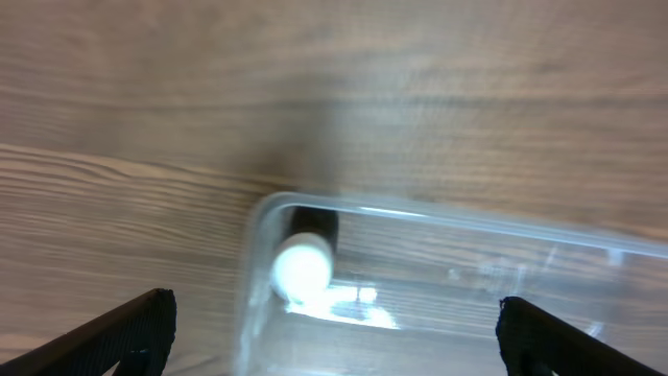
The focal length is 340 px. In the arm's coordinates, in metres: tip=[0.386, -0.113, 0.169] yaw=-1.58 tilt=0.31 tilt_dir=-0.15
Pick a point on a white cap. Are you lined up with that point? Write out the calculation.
White cap: pixel (303, 266)
Where the gripper would land: (326, 235)
Offset right in the picture ≈ -0.011 m
Offset up in the picture ≈ -0.014 m
Picture right, in the arm's axes = (cos(yaw), sin(yaw)) = (cos(-1.58), sin(-1.58)) = (-0.009, -1.000)
Picture up, in the arm's axes = (-sin(yaw), cos(yaw)) = (1.000, -0.009)
Move = offset right × picture right + offset up × picture up = -0.011 × (-0.009, -1.000) + (-0.014) × (1.000, -0.009) = (-0.014, 0.011) m
New position = tip + move = (0.386, -0.113) + (-0.014, 0.011) = (0.372, -0.102) m
Length of the move = √((-0.014)² + 0.011²) = 0.018 m
Lined up (within 0.02 m)? 0.018 < 0.02, so yes
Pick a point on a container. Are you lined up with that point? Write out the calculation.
Container: pixel (434, 260)
Where the gripper would land: (326, 235)
Offset right in the picture ≈ 0.095 m
Offset up in the picture ≈ -0.054 m
Picture right, in the arm's axes = (cos(yaw), sin(yaw)) = (cos(-1.58), sin(-1.58)) = (-0.009, -1.000)
Picture up, in the arm's axes = (-sin(yaw), cos(yaw)) = (1.000, -0.009)
Move = offset right × picture right + offset up × picture up = 0.095 × (-0.009, -1.000) + (-0.054) × (1.000, -0.009) = (-0.055, -0.095) m
New position = tip + move = (0.386, -0.113) + (-0.055, -0.095) = (0.331, -0.208) m
Length of the move = √((-0.055)² + (-0.095)²) = 0.110 m
Lined up (within 0.02 m)? 0.110 ≥ 0.02, so no
